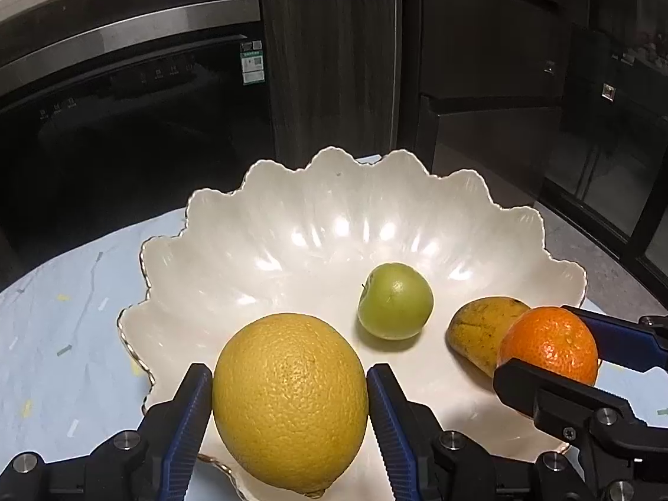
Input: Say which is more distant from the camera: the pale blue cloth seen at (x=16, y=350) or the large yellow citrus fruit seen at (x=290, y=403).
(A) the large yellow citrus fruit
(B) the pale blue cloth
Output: (B)
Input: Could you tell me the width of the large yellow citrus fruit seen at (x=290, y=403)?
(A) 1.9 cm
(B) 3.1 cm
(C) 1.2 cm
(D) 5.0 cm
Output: (D)
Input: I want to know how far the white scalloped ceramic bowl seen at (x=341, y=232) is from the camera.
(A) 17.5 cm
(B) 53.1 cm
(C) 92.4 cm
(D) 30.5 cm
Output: (D)
